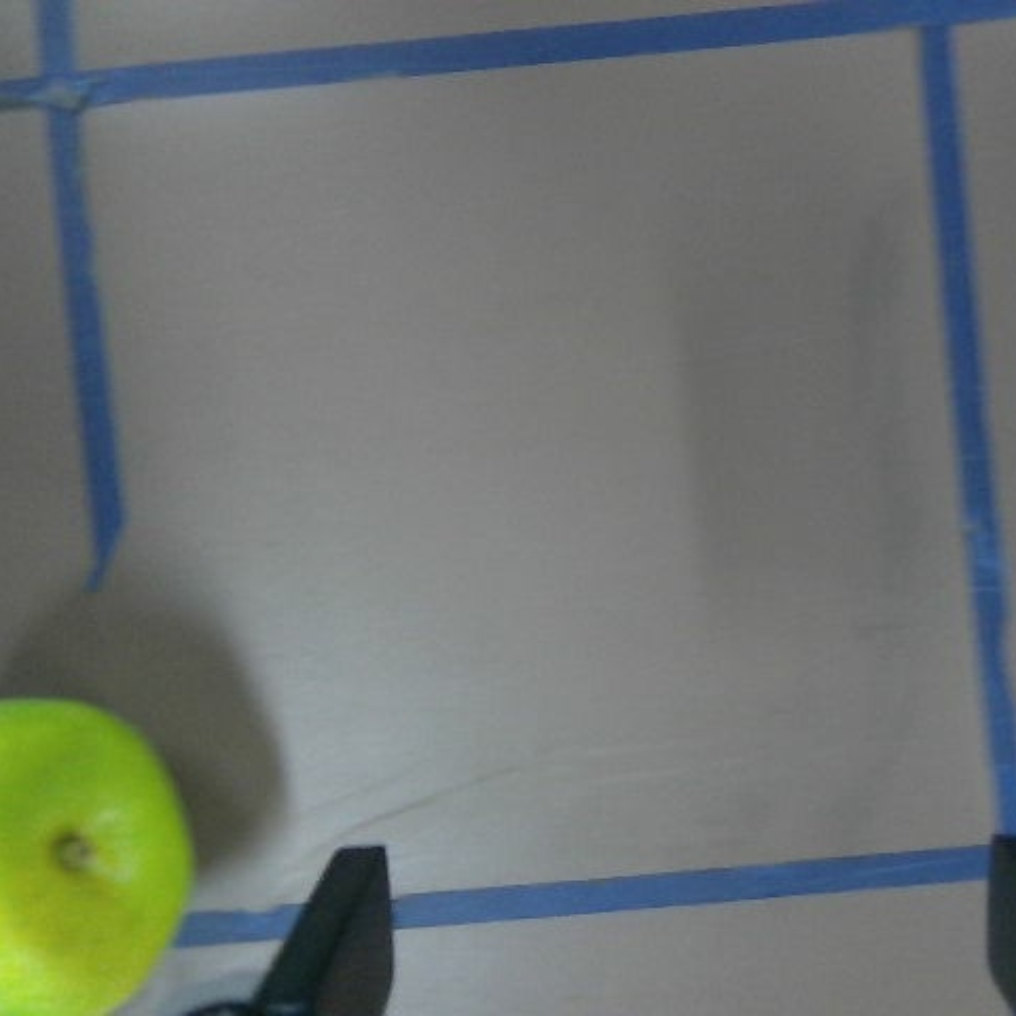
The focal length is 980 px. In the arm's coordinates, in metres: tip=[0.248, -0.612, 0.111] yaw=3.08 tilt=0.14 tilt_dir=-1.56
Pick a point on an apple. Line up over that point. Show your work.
Apple: pixel (62, 866)
Where the gripper would land: (659, 726)
Gap right in the image: about -0.150 m
Gap up in the image: about -0.025 m
Image right, in the arm's axes = (cos(yaw), sin(yaw)) = (cos(3.08), sin(3.08)) = (-0.998, 0.062)
Image up, in the arm's axes = (-sin(yaw), cos(yaw)) = (-0.062, -0.998)
Move = gap right * image right + gap up * image up = -0.150 * (-0.998, 0.062) + (-0.025) * (-0.062, -0.998) = (0.151, 0.016) m
New position = tip + move = (0.248, -0.612) + (0.151, 0.016) = (0.399, -0.596) m
Distance to move = sqrt(0.151^2 + 0.016^2) = 0.152 m
Lined up already (within 0.02 m)? 0.152 >= 0.02, so no
